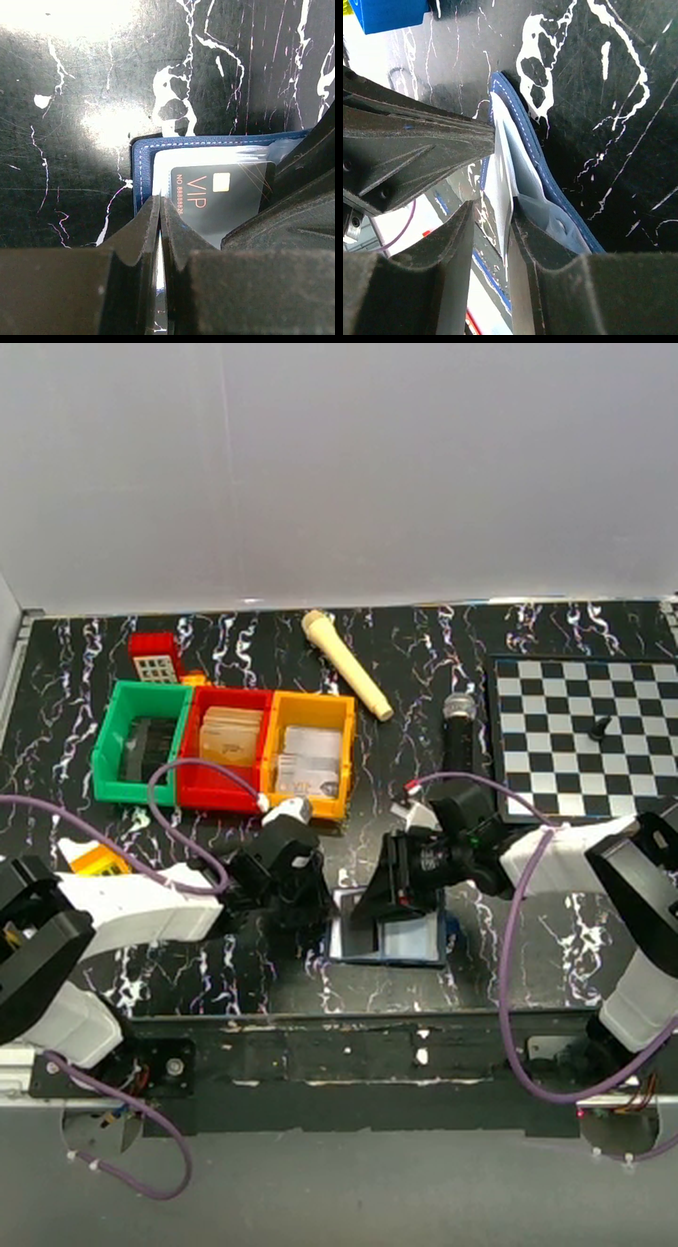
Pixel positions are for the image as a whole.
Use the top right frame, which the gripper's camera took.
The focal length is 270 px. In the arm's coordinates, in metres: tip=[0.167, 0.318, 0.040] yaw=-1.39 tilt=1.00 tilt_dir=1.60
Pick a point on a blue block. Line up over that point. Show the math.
Blue block: at (390, 12)
Going straight down, the gripper lands at: (527, 187)
Offset right in the picture ≈ -0.100 m
Offset up in the picture ≈ 0.076 m
Picture right, in the arm's axes = (cos(yaw), sin(yaw)) = (cos(-1.39), sin(-1.39)) = (0.180, -0.984)
Picture up, in the arm's axes = (-sin(yaw), cos(yaw)) = (0.984, 0.180)
Move = offset right * picture right + offset up * picture up = -0.100 * (0.180, -0.984) + 0.076 * (0.984, 0.180) = (0.057, 0.112) m
Goal = tip + move = (0.167, 0.318) + (0.057, 0.112) = (0.224, 0.430) m
Distance to move = sqrt(0.057^2 + 0.112^2) = 0.126 m
Lined up before moving (within 0.02 m)? 0.126 >= 0.02, so no
